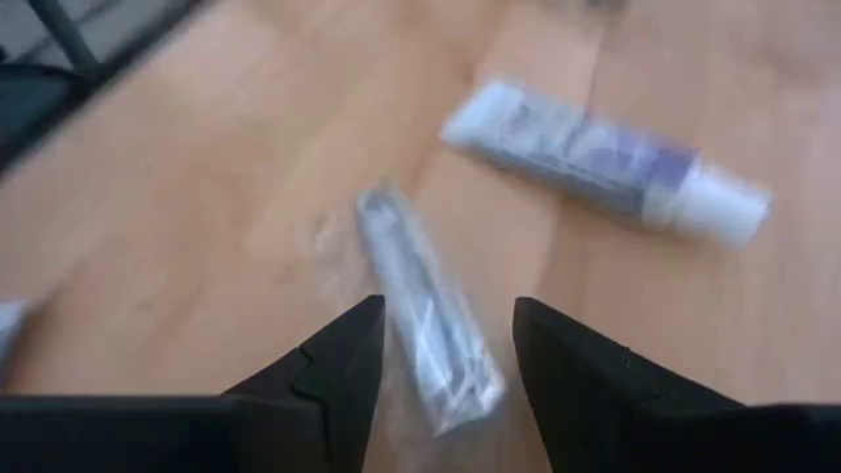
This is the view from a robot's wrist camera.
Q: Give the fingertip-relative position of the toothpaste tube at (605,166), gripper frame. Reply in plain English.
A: Shift 4.7 cm right, 3.1 cm up and 3.4 cm forward.
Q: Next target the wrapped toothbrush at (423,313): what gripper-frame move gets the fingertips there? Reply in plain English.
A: It needs 0.9 cm left, 0.2 cm down and 0.3 cm forward.
